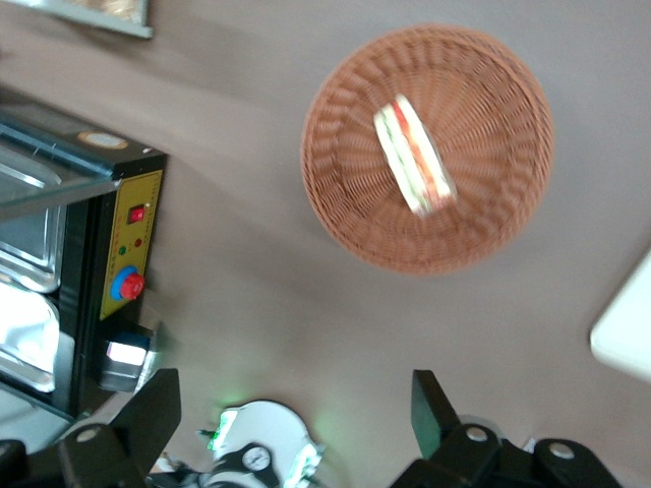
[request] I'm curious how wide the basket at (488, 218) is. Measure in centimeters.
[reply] About 28.9 cm.
